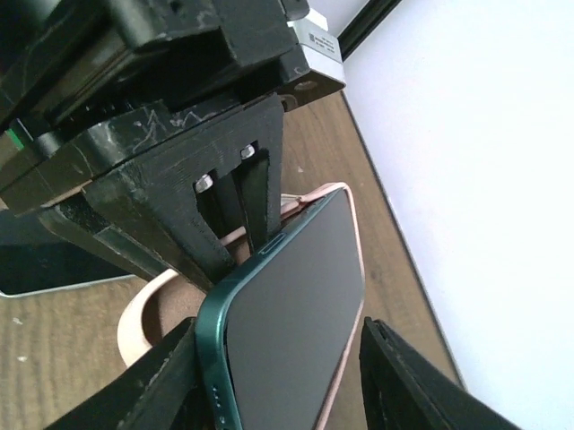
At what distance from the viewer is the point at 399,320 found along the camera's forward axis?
48.0 centimetres

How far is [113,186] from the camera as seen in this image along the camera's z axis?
74 mm

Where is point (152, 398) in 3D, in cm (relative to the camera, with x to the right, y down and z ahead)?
(-2.2, 3.1, 5.8)

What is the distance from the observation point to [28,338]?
248mm

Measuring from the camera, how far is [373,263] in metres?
0.497

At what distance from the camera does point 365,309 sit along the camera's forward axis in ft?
1.479

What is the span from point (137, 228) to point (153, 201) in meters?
0.013

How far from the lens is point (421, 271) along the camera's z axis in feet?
1.876

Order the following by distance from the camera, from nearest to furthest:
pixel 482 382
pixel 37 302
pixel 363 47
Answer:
1. pixel 37 302
2. pixel 482 382
3. pixel 363 47

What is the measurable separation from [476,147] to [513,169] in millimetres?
59

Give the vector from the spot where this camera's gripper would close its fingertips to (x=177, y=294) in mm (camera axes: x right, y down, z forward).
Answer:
(-34, -11, 9)

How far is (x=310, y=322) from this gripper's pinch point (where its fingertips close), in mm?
38

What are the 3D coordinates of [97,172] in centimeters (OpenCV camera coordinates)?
(-3.9, -0.9, 7.3)

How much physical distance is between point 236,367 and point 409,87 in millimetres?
593

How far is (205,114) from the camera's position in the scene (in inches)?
3.47

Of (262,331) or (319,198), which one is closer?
(262,331)

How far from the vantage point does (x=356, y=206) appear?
0.532 metres

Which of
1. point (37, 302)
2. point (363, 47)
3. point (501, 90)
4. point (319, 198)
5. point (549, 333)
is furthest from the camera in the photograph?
point (363, 47)

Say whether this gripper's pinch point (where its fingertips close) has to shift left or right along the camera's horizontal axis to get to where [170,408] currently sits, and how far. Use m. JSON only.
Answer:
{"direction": "left", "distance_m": 0.024}

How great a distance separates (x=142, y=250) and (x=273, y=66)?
0.228 ft

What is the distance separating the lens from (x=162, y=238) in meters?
0.085

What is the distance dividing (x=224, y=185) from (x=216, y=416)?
8.3 cm

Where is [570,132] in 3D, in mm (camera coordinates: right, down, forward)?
(338, -98, 410)

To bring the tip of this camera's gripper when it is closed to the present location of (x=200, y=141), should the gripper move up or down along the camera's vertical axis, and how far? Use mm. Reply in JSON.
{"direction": "up", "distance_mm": 53}

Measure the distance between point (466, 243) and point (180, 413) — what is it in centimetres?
52.2

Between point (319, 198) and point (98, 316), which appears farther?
point (98, 316)

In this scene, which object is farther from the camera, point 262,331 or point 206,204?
point 206,204
